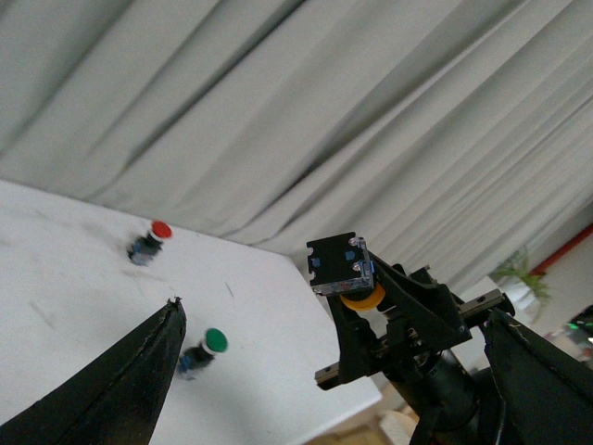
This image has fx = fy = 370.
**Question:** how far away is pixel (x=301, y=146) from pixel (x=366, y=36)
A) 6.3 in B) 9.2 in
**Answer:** B

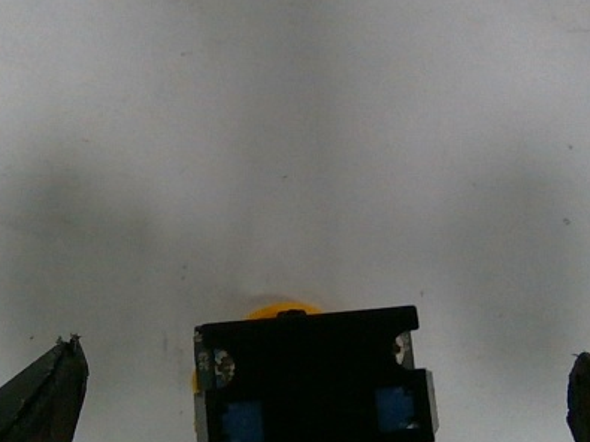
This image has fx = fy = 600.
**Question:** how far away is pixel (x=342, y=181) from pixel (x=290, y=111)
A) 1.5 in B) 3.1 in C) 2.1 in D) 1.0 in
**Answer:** D

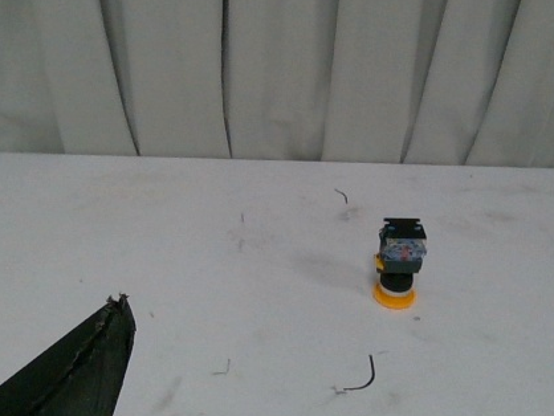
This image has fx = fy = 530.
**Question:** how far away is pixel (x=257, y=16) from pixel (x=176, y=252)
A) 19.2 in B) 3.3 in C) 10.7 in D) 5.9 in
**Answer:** C

